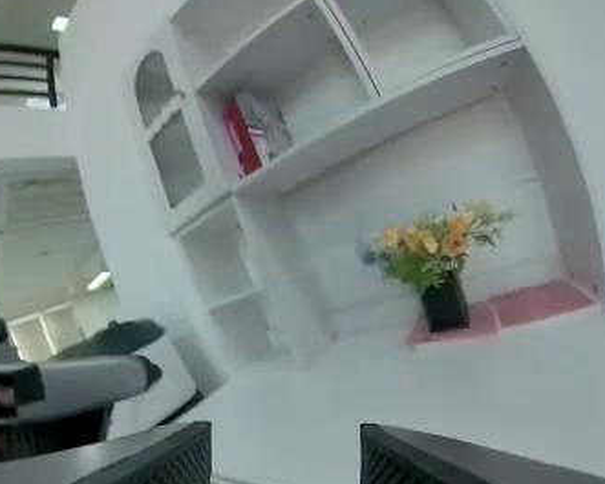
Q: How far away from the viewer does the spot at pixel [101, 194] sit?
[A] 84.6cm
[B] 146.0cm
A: [B]
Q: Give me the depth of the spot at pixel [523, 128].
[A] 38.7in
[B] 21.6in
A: [B]
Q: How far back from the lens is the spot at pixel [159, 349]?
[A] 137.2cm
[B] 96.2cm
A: [B]
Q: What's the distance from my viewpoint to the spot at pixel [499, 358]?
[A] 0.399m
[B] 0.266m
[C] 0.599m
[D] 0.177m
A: [A]
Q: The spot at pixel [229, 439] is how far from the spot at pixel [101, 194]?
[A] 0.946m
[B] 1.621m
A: [B]
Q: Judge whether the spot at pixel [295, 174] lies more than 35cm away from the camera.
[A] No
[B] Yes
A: [B]
